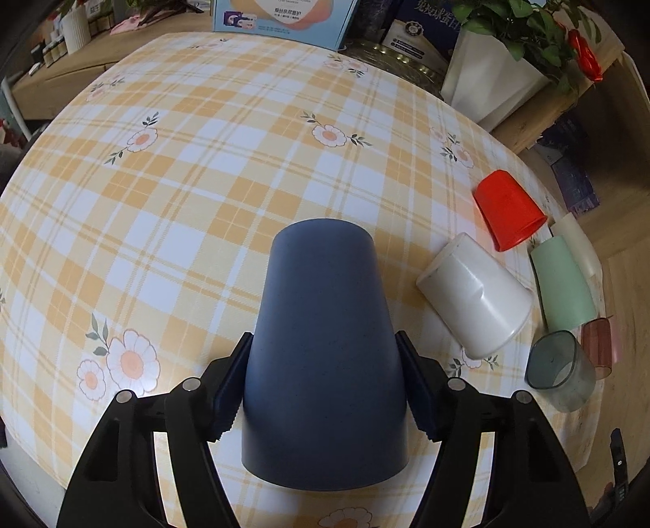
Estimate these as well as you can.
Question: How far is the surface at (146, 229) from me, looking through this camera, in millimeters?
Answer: around 133 millimeters

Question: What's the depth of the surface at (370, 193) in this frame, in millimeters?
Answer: around 187 millimeters

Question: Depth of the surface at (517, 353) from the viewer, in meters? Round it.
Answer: around 0.18 meters

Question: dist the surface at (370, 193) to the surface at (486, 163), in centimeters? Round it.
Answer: around 23 centimeters

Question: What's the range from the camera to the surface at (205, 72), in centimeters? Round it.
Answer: around 20 centimeters

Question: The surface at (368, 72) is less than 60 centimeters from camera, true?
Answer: yes

